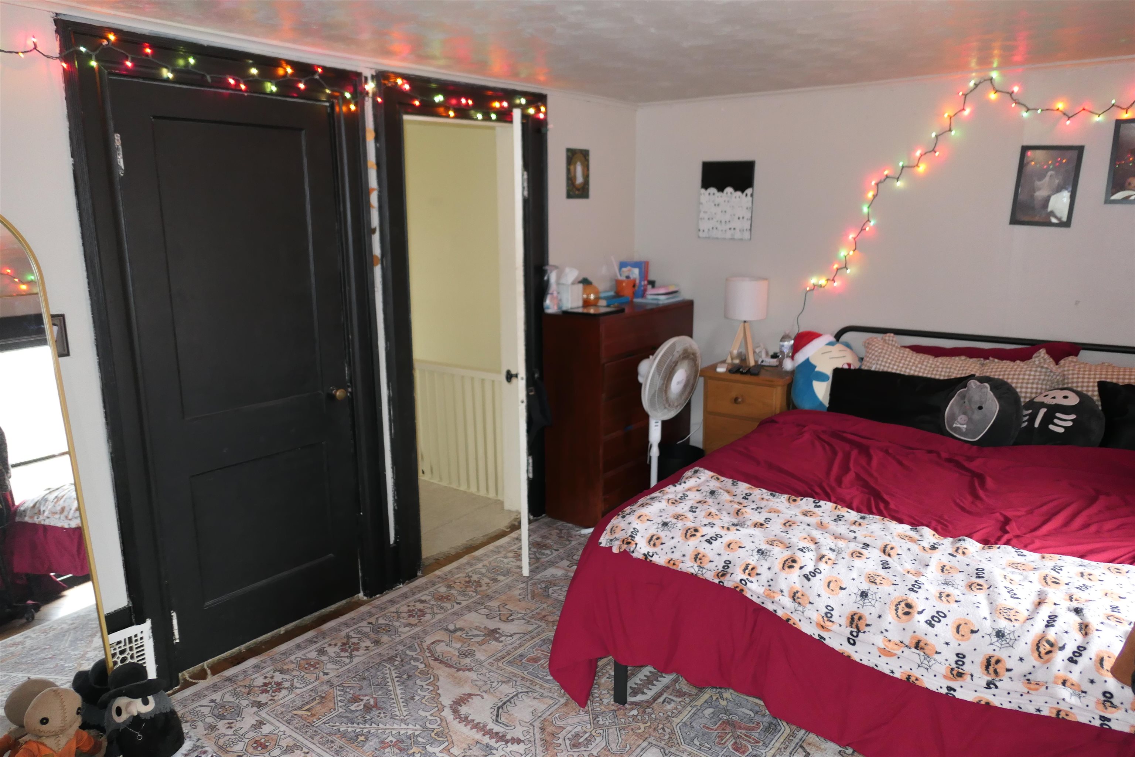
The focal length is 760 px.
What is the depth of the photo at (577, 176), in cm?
404.8
